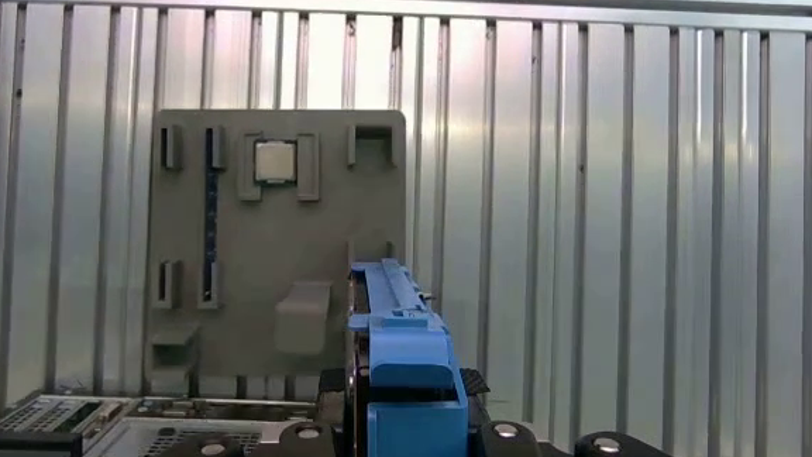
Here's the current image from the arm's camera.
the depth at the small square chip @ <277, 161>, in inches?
17.8 inches

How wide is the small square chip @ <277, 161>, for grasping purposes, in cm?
3.3 centimeters

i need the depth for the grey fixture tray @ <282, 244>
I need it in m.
0.458 meters

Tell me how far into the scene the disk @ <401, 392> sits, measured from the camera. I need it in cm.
12.3 centimeters

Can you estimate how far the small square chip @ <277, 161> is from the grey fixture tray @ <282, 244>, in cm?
6.8 centimeters

